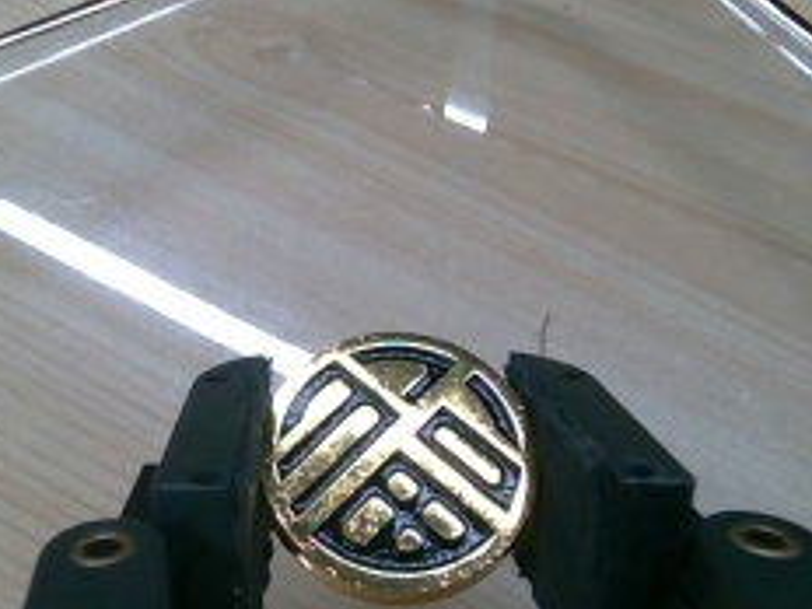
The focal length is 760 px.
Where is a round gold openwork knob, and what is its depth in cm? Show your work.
Location: (400, 460)
Endpoints: (274, 451), (531, 486)
Apparent size = sqrt((531 - 274)**2 + (486 - 451)**2) = 259 px
Physical size ~ 2.9 cm
Depth = focal length * physical size / apparent size = 760 * 2.9 / 259 = 8.5 cm
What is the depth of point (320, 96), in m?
0.187
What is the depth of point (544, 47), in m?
0.191
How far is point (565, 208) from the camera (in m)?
0.170
